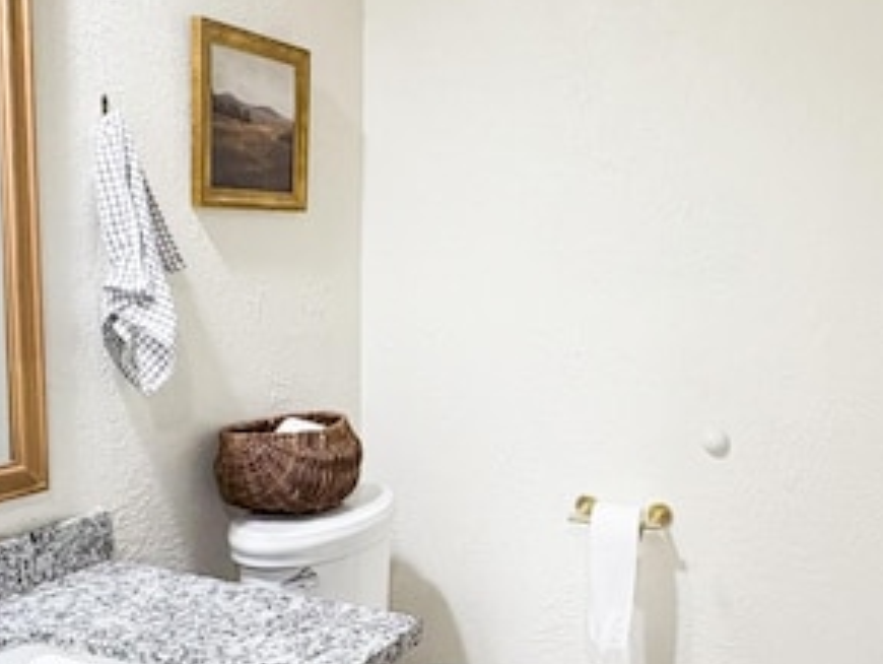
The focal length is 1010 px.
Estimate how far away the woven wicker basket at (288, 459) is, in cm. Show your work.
Endpoints: (213, 464), (363, 464)
True size ≈ 26.2 cm
Size in the image = 363 − 213 = 150 px
Depth = focal length × true size ÷ size in the image = 1010 × 26.2 ÷ 150 = 176.4 cm
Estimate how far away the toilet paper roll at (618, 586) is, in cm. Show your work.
Endpoints: (614, 503), (614, 654)
True size ≈ 30.9 cm
Size in the image = 654 − 503 = 151 px
Depth = focal length × true size ÷ size in the image = 1010 × 30.9 ÷ 151 = 206.7 cm
